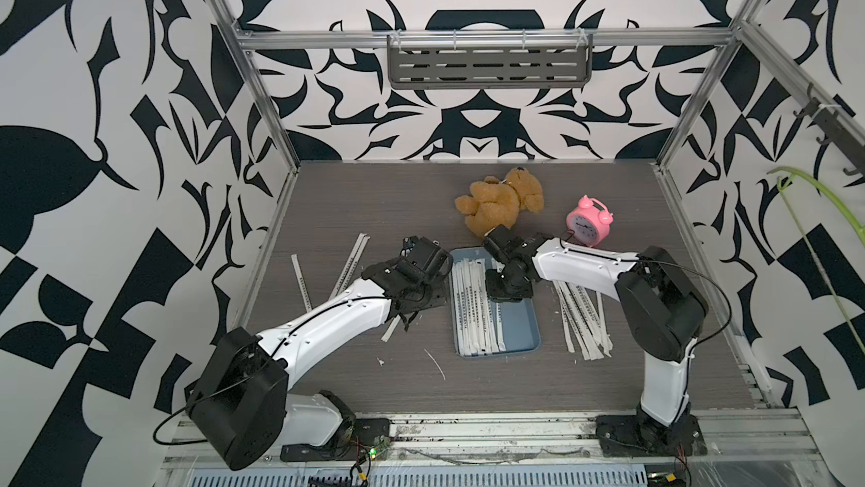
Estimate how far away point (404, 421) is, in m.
0.783
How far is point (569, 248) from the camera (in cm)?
64.1
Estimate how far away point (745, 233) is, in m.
0.928
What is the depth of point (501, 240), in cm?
76.8
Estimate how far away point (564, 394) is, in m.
0.810
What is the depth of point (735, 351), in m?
0.887
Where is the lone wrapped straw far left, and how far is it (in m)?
(295, 262), 1.002 m
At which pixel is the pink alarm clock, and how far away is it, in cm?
(590, 216), 98.1 cm
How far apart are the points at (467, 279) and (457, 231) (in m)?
0.144
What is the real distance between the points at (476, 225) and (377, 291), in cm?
48.8
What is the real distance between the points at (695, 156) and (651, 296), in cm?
78.5
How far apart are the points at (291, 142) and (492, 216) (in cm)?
68.3
